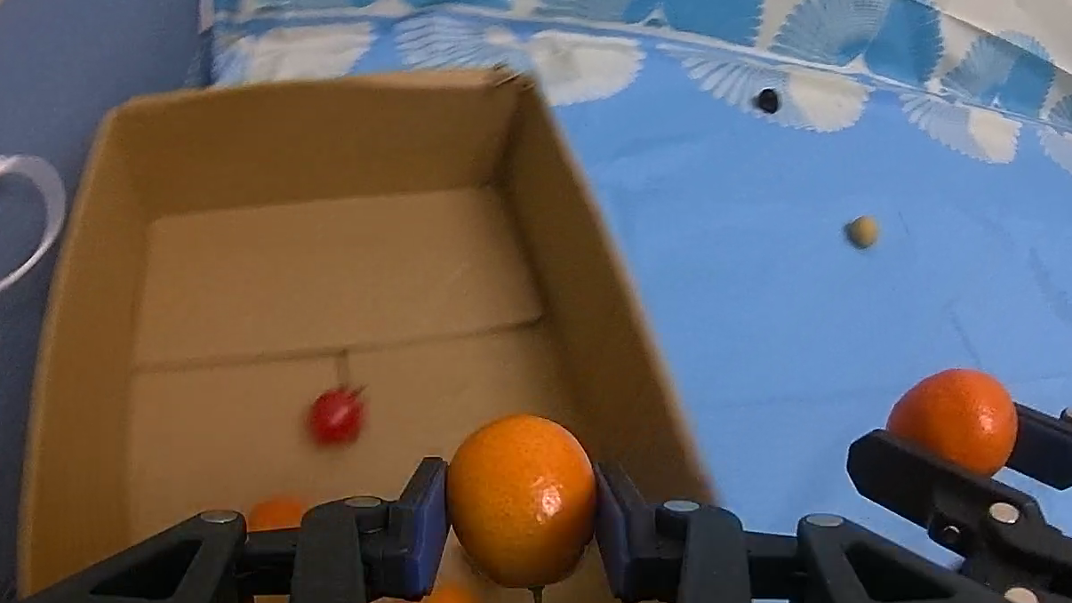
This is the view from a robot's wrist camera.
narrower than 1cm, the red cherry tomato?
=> No
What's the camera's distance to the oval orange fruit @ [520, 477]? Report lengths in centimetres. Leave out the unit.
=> 13.1
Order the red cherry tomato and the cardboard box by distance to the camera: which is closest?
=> red cherry tomato
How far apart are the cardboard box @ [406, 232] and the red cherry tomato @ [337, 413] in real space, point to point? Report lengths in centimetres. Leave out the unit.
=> 15.8
